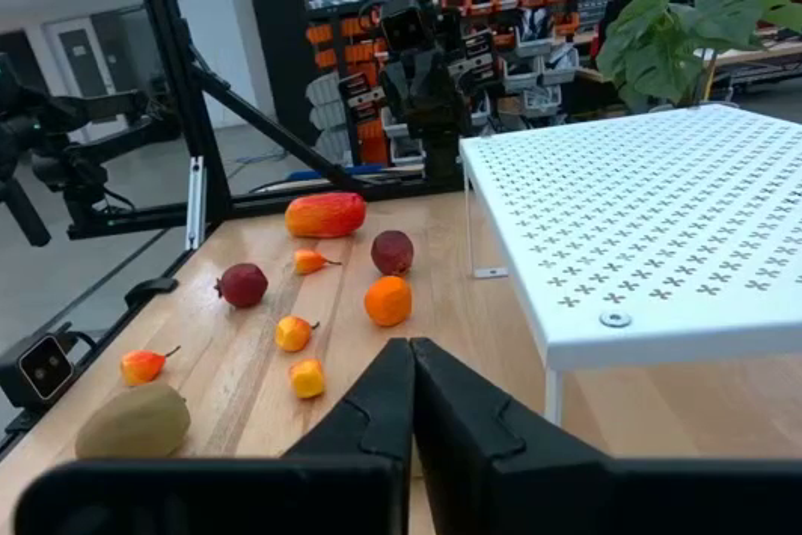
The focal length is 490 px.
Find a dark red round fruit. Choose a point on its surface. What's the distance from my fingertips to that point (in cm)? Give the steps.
Where the fingertips would meet: at (407, 357), depth ≈ 10.9 cm
Dark red round fruit: at (241, 285), depth ≈ 50.0 cm
Forward = object depth - fingertip depth = 50.0 - 10.9 = 39.1 cm
Right of the fingertips ≈ -13.2 cm
Down from the fingertips ≈ -0.7 cm
Distance = √(forward² + right² + down²) = √(39.1² + (-13.2)² + (-0.7)²) = 41.3 cm
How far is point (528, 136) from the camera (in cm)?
41.7
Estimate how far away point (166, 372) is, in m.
0.43
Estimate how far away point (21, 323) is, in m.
2.57
